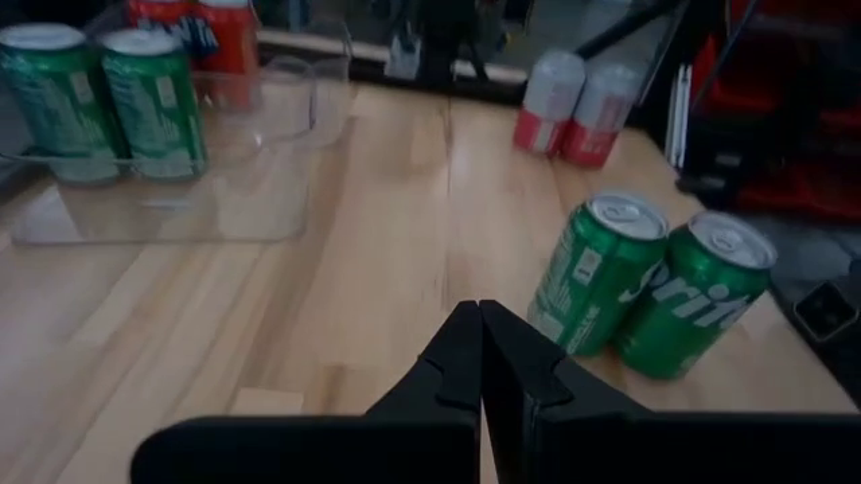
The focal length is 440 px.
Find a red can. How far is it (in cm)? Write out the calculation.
Position in the image: (225, 22)
Edge pixels: (198, 56), (257, 53)
Apparent size = sqrt((257 - 198)**2 + (56 - 53)**2) = 59 px
Physical size ~ 6.7 cm
Distance = focal length * physical size / apparent size = 440 * 6.7 / 59 = 50.0 cm
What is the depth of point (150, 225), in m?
0.380
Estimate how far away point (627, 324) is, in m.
0.323
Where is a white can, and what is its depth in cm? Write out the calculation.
Position in the image: (557, 79)
Edge pixels: (533, 151), (566, 53)
Apparent size = sqrt((566 - 533)**2 + (151 - 53)**2) = 103 px
Physical size ~ 12.5 cm
Distance = focal length * physical size / apparent size = 440 * 12.5 / 103 = 53.4 cm
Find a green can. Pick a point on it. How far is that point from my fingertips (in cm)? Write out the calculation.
Where the fingertips would meet: at (473, 323), depth ~ 11.0 cm
Green can: at (709, 281), depth ~ 26.8 cm
Forward = object depth - fingertip depth = 26.8 - 11.0 = 15.8 cm
Right of the fingertips ~ 16.1 cm
Down from the fingertips ~ 0.2 cm
Total distance = sqrt(forward**2 + right**2 + down**2) = sqrt(15.8**2 + 16.1**2 + 0.2**2) = 22.6 cm
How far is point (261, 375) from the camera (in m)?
0.292
